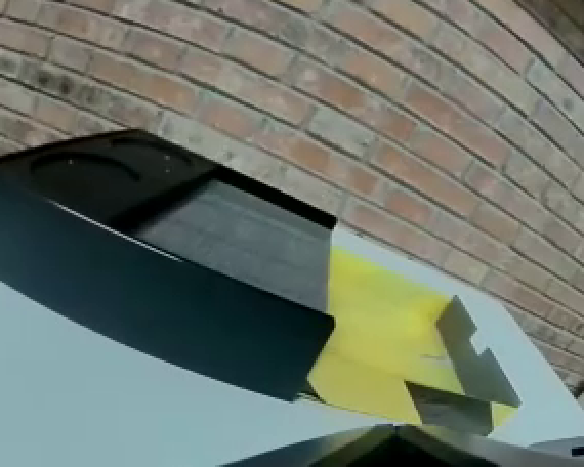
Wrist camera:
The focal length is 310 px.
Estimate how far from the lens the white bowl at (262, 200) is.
I can't tell, because I don't see any white bowl.

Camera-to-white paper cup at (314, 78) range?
This image doesn't seem to have a white paper cup in it.

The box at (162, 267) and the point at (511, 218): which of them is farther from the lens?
The point at (511, 218).

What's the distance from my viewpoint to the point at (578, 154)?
46.5 cm.

